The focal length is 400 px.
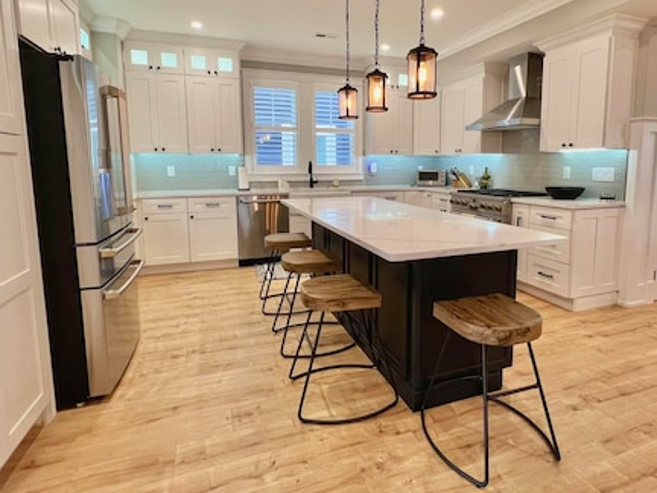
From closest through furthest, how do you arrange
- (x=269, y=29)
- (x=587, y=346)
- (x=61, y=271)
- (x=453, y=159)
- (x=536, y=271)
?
(x=61, y=271)
(x=587, y=346)
(x=536, y=271)
(x=269, y=29)
(x=453, y=159)

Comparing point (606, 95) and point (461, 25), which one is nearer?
point (606, 95)

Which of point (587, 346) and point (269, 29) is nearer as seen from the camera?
point (587, 346)

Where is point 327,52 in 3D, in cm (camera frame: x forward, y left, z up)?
(528, -2, 271)

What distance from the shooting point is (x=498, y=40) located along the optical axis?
4071 mm

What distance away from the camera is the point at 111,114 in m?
2.45

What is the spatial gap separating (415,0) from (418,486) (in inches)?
150

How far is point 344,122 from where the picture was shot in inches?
224

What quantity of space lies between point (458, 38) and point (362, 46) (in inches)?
49.0

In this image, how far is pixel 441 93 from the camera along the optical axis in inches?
218

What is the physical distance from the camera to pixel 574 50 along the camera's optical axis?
329 cm

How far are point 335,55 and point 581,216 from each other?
388cm

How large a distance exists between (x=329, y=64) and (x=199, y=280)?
3.40 meters

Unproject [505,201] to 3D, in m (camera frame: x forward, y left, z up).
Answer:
(3.86, -1.83, 0.47)

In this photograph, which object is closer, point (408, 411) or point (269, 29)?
point (408, 411)

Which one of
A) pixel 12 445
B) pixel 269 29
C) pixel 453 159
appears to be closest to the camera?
pixel 12 445

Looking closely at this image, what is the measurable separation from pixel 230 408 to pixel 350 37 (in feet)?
14.0

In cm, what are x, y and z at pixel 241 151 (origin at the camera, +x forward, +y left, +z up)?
(518, 110, 127)

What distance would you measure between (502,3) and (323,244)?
2.91m

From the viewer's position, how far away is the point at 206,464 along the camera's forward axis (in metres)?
1.89

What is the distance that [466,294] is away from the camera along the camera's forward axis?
81.0 inches

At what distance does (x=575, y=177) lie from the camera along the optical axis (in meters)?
3.84

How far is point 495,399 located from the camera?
2.21 meters
